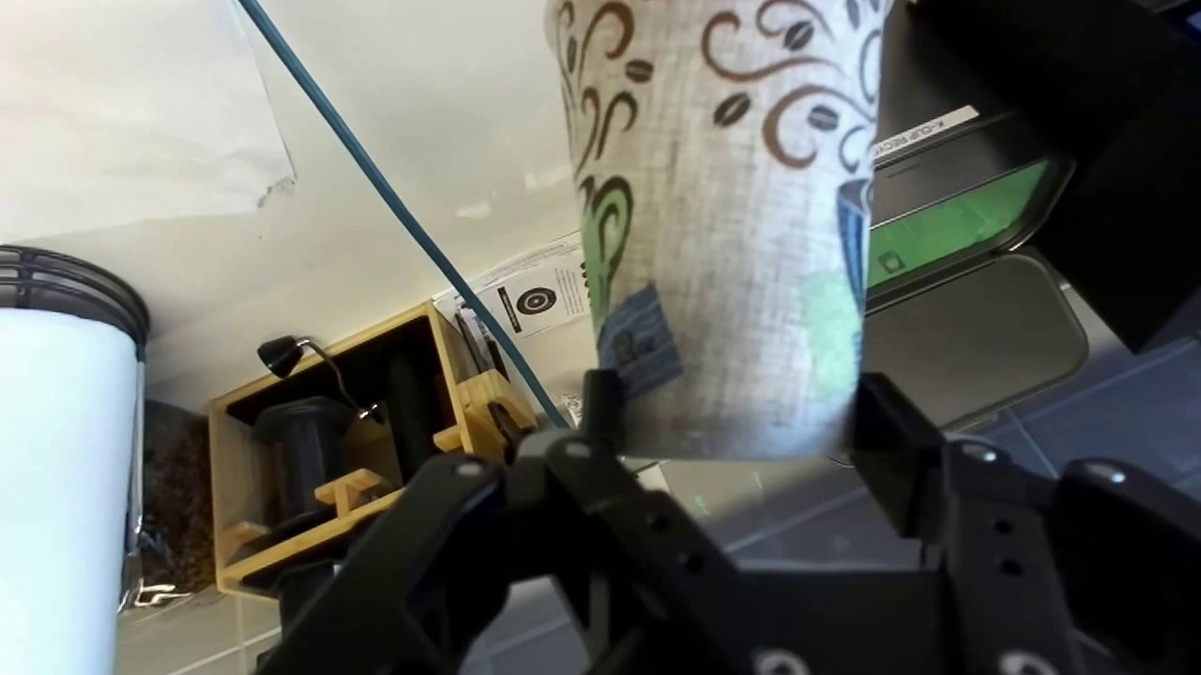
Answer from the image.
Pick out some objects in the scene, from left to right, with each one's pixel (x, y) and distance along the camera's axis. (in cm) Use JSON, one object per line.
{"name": "black wire holder", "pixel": [30, 277], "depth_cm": 50.2}
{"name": "white paper towel roll", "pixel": [68, 392], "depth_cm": 49.0}
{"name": "white paper sheet", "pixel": [114, 112], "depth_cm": 44.9}
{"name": "wooden organizer box", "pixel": [243, 472], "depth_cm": 67.3}
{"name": "white paper sheet", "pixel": [538, 291], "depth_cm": 72.9}

